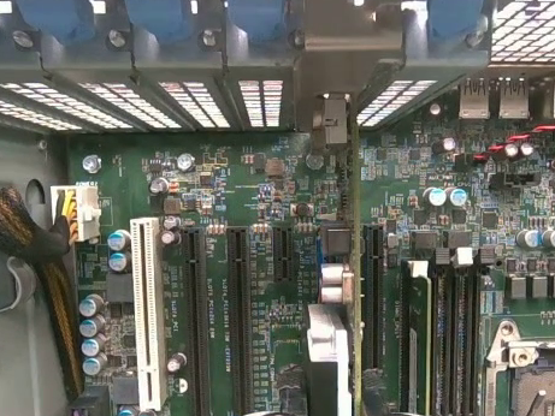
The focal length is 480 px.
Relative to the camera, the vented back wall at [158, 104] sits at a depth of 15.3 cm.
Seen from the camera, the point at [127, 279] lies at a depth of 21.5 cm.
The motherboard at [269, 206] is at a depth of 22.0 cm.
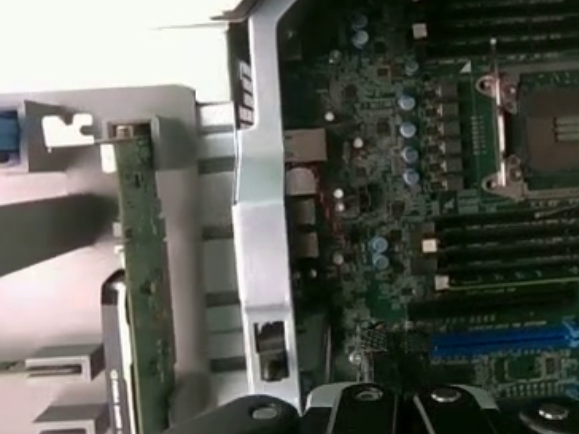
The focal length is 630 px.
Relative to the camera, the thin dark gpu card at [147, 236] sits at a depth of 32.7 cm.
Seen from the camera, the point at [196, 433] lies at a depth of 9.9 cm.
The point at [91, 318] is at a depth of 38.7 cm.
